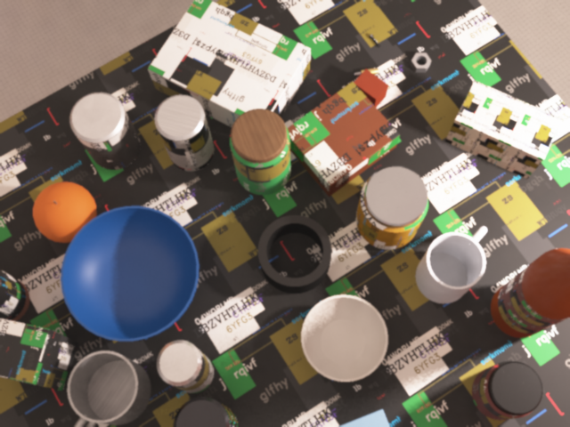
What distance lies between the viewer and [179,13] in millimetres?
2207

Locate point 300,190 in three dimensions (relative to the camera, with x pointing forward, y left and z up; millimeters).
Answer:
(1074, -22, 33)

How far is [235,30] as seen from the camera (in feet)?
3.551

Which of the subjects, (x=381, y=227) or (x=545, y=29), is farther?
(x=545, y=29)

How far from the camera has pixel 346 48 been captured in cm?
114.2

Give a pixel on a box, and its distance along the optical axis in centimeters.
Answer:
(229, 63), 106.6 centimeters

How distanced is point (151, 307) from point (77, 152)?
0.263 m

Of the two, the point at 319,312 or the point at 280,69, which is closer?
the point at 319,312

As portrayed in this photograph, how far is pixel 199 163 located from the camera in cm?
106.2

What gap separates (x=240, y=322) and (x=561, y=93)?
1.457 meters

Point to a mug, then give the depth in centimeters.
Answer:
(451, 266), 103.2 centimeters

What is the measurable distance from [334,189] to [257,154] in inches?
6.06

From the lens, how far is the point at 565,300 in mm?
809

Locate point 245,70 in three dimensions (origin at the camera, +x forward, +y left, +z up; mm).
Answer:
(1063, 56, 204)

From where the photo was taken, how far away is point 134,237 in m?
1.044

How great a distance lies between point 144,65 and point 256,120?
0.901 ft

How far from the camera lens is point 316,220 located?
106.0cm

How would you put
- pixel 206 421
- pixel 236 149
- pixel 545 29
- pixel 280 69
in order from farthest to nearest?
pixel 545 29
pixel 280 69
pixel 236 149
pixel 206 421

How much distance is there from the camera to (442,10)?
1.158 meters
